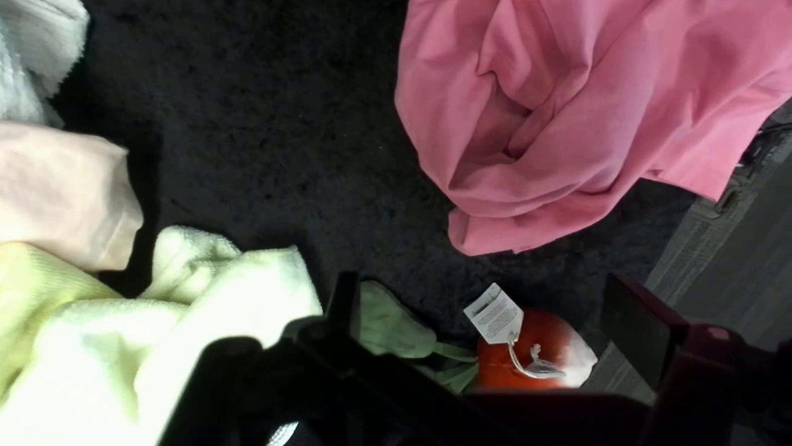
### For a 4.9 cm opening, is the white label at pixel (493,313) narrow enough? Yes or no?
Yes

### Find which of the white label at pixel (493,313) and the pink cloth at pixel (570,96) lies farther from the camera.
white label

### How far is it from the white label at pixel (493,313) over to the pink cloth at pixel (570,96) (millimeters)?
159

